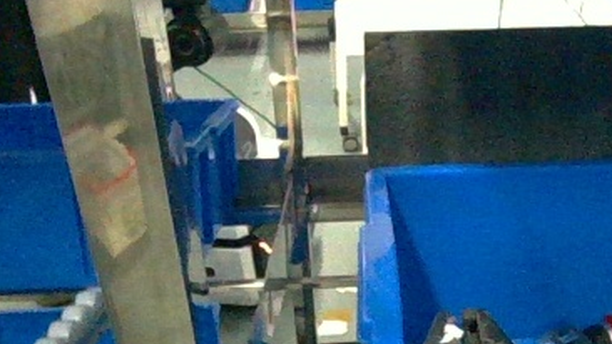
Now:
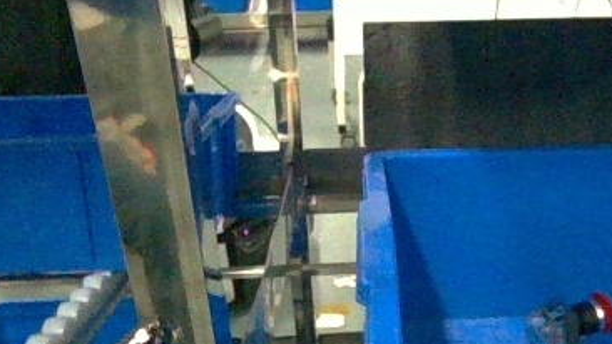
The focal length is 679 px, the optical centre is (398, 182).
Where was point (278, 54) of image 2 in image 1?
[277, 56]
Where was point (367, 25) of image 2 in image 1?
[368, 35]
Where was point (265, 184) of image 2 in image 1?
[264, 193]
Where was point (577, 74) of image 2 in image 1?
[589, 86]
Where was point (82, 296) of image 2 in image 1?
[74, 314]
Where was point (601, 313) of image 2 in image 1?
out of view
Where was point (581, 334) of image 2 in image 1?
out of view
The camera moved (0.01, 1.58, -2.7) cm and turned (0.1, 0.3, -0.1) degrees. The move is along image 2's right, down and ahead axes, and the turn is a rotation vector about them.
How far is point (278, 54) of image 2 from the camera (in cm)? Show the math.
Same point in image 1: (277, 56)
Lens distortion: small
Corrected for the turn = (277, 56) rotated by (-0.1, -0.3, 0.1) degrees = (274, 57)
Disparity in x = 274 − 278 = -4 px, too small to triangulate
Estimated depth ≈ 100.0 cm
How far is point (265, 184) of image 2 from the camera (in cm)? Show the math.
Same point in image 1: (264, 193)
Lens distortion: small
Corrected for the turn = (264, 193) rotated by (-0.1, -0.3, 0.1) degrees = (260, 194)
Disparity in y = 194 − 184 = 10 px
Pixels from centre = 194 − 182 = 12 px
Depth = (focal length × move down − pixels from centre × move ahead) ÷ disparity = (679 × 1.58 − 12 × (-2.7)) ÷ 10 = (1072.82 − (-32.4)) ÷ 10 = 1105.22 ÷ 10 = 110.5 cm
